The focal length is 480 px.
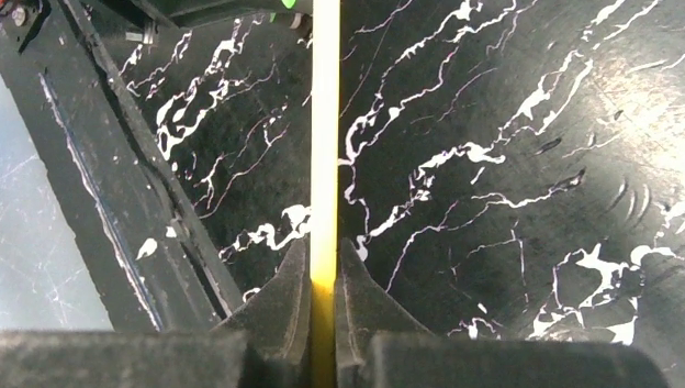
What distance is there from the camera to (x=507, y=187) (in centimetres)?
26.1

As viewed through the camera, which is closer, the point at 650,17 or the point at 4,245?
the point at 650,17

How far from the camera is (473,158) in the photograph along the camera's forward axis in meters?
0.269

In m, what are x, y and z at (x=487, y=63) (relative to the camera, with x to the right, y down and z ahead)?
(0.080, -0.072, 0.264)

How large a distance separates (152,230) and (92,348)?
1.327 ft

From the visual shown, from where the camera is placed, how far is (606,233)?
0.782ft

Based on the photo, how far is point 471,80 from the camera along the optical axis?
26.9cm

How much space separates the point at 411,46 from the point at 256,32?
12.2cm

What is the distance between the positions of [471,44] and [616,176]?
0.337 feet

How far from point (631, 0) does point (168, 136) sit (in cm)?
33.1

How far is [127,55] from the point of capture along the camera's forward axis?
1.363 feet

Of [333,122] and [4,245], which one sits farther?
[4,245]

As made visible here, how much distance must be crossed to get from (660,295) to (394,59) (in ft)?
0.613

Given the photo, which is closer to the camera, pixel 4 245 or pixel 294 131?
pixel 294 131

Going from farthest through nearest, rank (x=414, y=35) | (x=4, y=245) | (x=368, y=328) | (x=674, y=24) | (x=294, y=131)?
(x=4, y=245) > (x=294, y=131) > (x=414, y=35) > (x=674, y=24) > (x=368, y=328)

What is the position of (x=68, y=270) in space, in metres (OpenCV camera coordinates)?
(-0.274, 0.077, 0.467)

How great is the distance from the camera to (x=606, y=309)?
0.786 ft

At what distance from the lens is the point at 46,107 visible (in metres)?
0.478

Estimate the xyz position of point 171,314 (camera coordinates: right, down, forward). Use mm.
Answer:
(-144, 102, 398)

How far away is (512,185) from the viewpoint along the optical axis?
0.260 meters

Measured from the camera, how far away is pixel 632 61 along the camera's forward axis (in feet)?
0.757

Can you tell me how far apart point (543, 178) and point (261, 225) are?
19.2 cm

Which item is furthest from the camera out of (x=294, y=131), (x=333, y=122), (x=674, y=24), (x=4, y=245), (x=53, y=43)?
(x=4, y=245)
